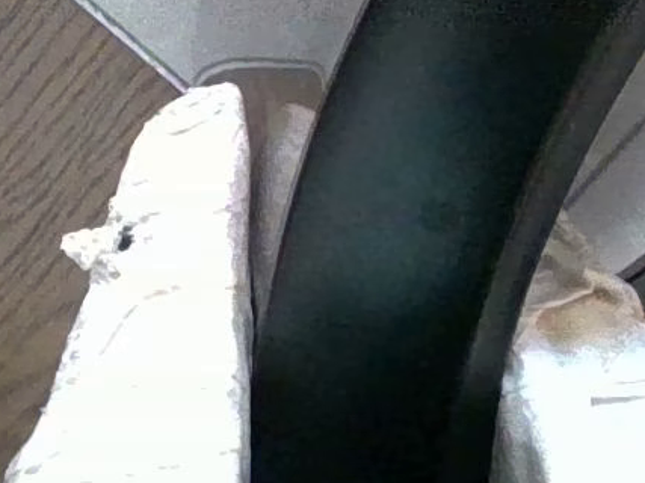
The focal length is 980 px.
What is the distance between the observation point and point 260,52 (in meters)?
0.459

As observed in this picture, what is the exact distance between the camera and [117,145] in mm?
480

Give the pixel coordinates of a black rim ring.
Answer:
(429, 80)

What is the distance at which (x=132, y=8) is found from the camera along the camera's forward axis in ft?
1.536

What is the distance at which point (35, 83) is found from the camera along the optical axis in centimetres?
47.9
